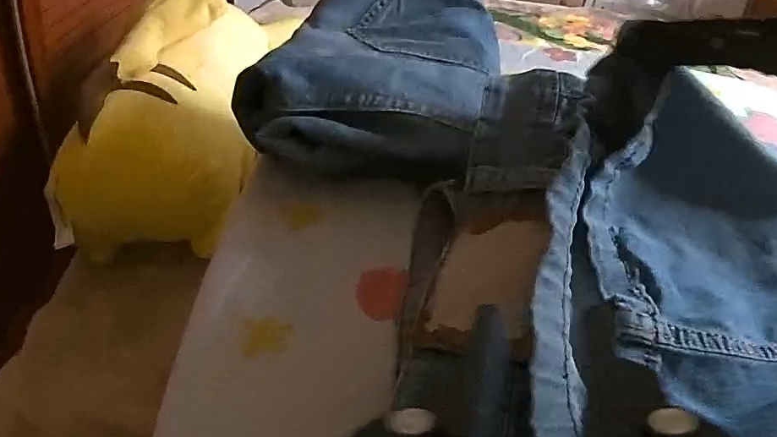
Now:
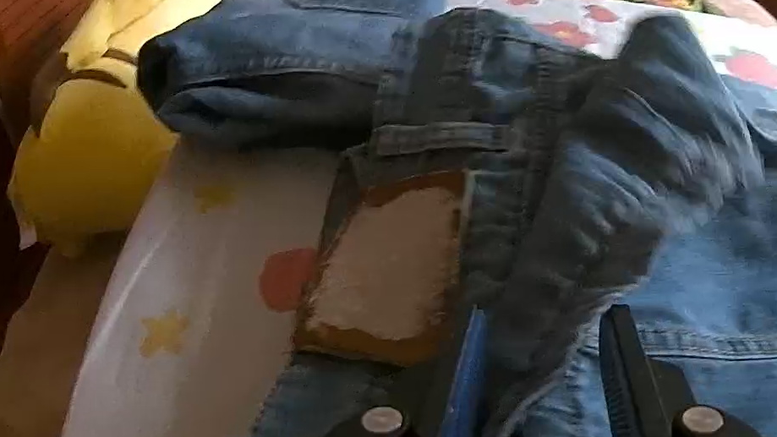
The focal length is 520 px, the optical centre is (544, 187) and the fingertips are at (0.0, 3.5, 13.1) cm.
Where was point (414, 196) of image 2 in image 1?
[510, 227]
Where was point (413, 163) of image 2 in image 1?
[506, 199]
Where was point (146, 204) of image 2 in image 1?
[228, 217]
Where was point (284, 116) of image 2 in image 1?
[374, 149]
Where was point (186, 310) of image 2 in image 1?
[287, 316]
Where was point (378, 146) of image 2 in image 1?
[474, 183]
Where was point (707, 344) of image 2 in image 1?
[745, 348]
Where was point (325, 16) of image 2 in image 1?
[406, 61]
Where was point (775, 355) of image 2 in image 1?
out of view
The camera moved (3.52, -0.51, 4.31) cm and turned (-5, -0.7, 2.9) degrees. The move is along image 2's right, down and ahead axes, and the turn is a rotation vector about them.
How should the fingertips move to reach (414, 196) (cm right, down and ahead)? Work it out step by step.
Same point in image 1: (510, 227)
Lens distortion: small
Corrected for the turn = (510, 227) rotated by (5, 0.7, -2.9) degrees = (517, 183)
Shift in x = 517 - 414 = 103 px
Pixels from centre = 517 - 544 = -27 px
Depth = (focal length * move right - pixels from centre * move ahead) / shift = (520 * 3.52 - (-27) * 4.31) / 103 = (1830.4 - (-116.37)) / 103 = 1946.77 / 103 = 18.9 cm
Right of the camera = (x - centre x) * depth / focal length = (414 - 544) * 18.9 / 520 = -4.7 cm
Down from the camera = (y - centre y) * depth / focal length = (196 - 187) * 18.9 / 520 = 0.3 cm
Offset = (right, down, depth) - fingertips = (-4.7, 0.3, 18.9) - (0.0, 3.5, 13.1) = (-4.7, -3.2, 5.8) cm
Between the fingers? no
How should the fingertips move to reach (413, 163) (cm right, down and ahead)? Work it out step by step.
Same point in image 1: (506, 199)
Lens distortion: small
Corrected for the turn = (506, 199) rotated by (5, 0.7, -2.9) degrees = (512, 155)
Shift in x = 512 - 413 = 99 px
Pixels from centre = 512 - 544 = -32 px
Depth = (focal length * move right - pixels from centre * move ahead) / shift = (520 * 3.52 - (-32) * 4.31) / 99 = (1830.4 - (-137.92)) / 99 = 1968.32 / 99 = 19.9 cm
Right of the camera ~ -5.2 cm
Down from the camera ~ -1.0 cm
Offset = (right, down, depth) - fingertips = (-5.2, -1.0, 19.9) - (0.0, 3.5, 13.1) = (-5.2, -4.5, 6.8) cm
Between the fingers? no
